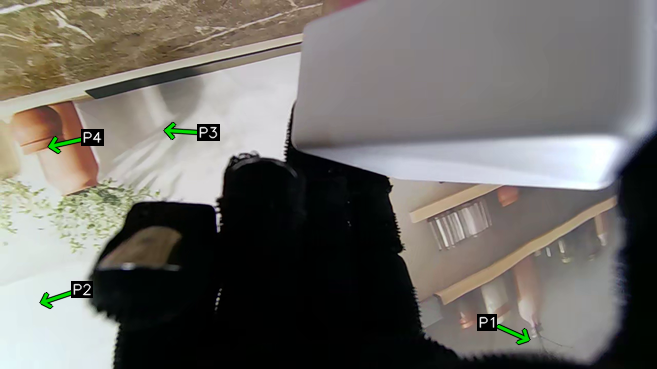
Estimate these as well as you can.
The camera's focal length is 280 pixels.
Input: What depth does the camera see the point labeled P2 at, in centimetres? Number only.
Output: 49.6
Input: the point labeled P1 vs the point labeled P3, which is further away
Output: point labeled P1
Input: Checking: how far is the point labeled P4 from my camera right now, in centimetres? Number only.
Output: 48.9
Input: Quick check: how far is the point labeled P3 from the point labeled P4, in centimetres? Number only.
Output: 19.2
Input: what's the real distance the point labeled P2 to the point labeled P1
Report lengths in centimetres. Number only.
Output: 113.4
